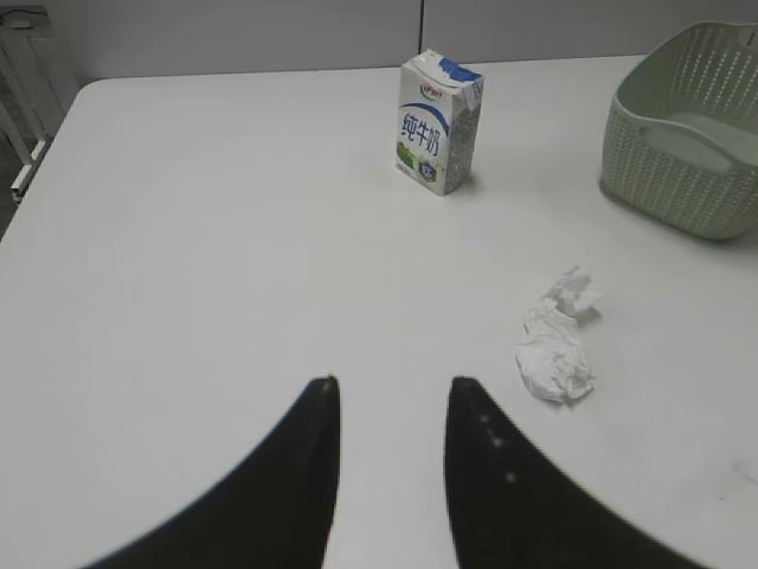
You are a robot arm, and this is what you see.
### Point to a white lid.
Not in view.

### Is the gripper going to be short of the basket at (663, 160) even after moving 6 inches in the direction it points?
Yes.

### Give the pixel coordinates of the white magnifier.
White magnifier not visible.

